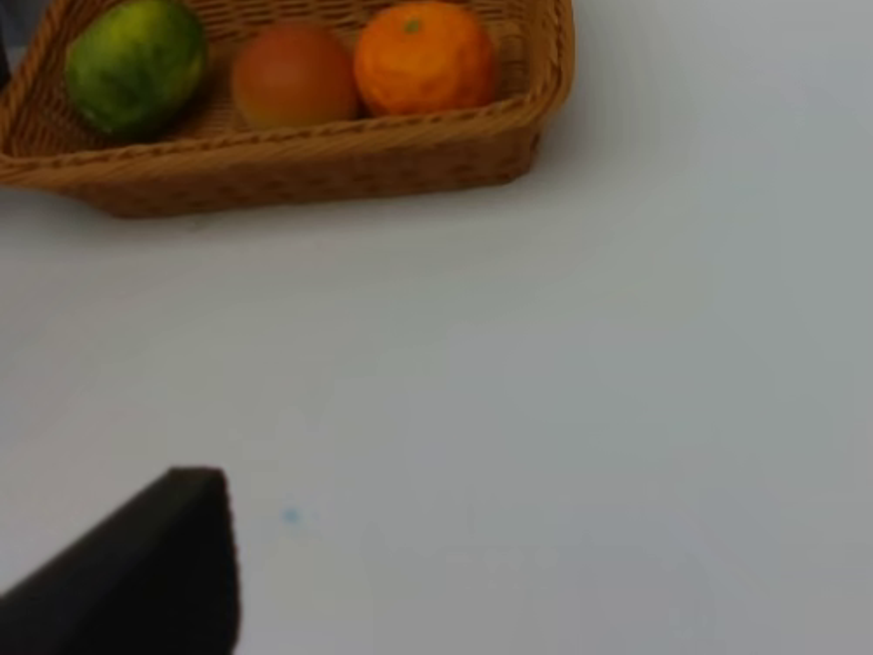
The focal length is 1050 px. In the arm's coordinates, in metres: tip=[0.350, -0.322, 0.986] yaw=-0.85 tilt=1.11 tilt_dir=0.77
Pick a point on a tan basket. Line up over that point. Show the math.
Tan basket: pixel (298, 159)
Spot straight below the gripper: below the picture
Offset right in the picture ~ -0.147 m
Offset up in the picture ~ 0.308 m
Picture right, in the arm's axes = (cos(yaw), sin(yaw)) = (cos(-0.85), sin(-0.85)) = (0.660, -0.751)
Picture up, in the arm's axes = (-sin(yaw), cos(yaw)) = (0.751, 0.660)
Move = offset right * picture right + offset up * picture up = -0.147 * (0.660, -0.751) + 0.308 * (0.751, 0.660) = (0.134, 0.314) m
Goal = tip + move = (0.350, -0.322) + (0.134, 0.314) = (0.484, -0.008) m
Distance to move = sqrt(0.134**2 + 0.314**2) = 0.341 m
Lined up to begin with (within 0.02 m)? 0.341 >= 0.02, so no
